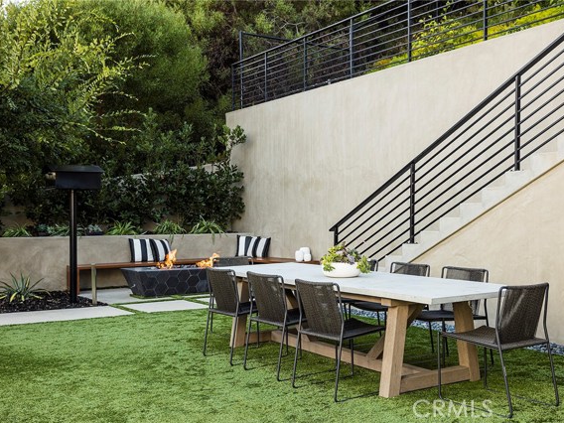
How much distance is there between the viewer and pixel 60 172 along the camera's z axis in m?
9.47

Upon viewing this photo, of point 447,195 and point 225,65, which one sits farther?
point 225,65

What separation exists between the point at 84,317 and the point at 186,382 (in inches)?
146

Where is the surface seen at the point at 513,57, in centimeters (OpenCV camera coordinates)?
(272, -181, 824)

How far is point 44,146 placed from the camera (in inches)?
360

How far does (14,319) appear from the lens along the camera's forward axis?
27.8ft

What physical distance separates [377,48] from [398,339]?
591 inches

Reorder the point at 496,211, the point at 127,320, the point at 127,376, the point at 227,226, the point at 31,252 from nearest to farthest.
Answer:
the point at 127,376
the point at 496,211
the point at 127,320
the point at 31,252
the point at 227,226

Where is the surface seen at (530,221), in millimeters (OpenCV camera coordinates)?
(2348, 98, 6631)

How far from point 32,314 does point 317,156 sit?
5.23 m

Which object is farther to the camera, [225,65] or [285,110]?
[225,65]

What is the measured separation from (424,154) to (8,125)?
4.75 meters

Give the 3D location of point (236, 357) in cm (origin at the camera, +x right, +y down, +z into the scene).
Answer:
(-39, 128, 619)

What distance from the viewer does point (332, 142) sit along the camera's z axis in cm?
1148

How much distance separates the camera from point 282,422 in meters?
4.24

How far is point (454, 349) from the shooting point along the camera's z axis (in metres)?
6.49

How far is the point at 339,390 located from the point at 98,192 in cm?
852

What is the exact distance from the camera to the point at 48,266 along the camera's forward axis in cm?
1111

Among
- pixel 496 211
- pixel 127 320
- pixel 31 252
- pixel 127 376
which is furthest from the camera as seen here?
pixel 31 252

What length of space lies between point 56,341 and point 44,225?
17.7 ft

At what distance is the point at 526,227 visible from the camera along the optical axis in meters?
6.67

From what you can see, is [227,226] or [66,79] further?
[227,226]

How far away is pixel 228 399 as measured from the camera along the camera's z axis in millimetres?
4781
